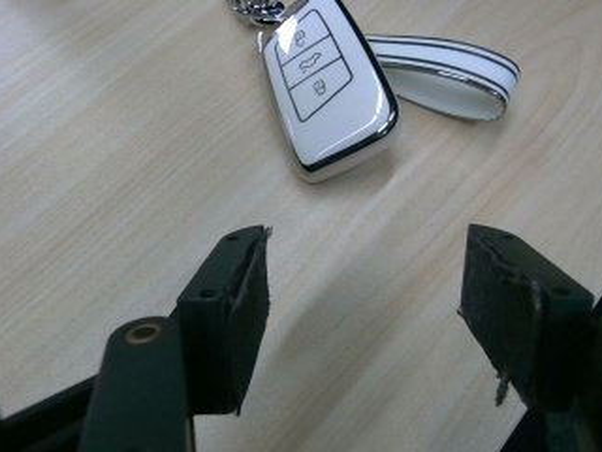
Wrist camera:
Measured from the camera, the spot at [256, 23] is 17 centimeters away.
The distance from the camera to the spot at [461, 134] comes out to 15 centimeters.
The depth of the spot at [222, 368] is 7 centimeters.
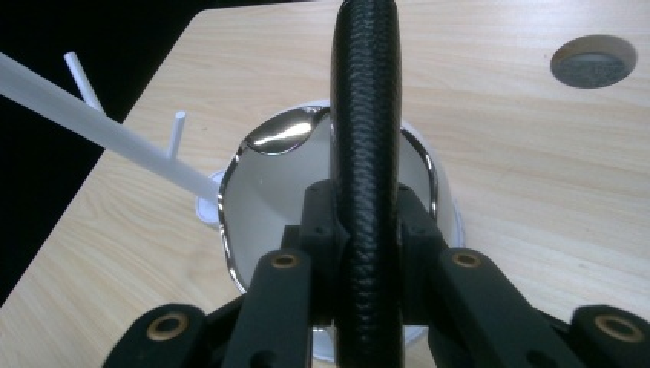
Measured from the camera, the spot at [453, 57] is 30 centimeters away.
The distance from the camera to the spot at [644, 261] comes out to 19 centimeters.
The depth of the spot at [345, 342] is 8 centimeters.
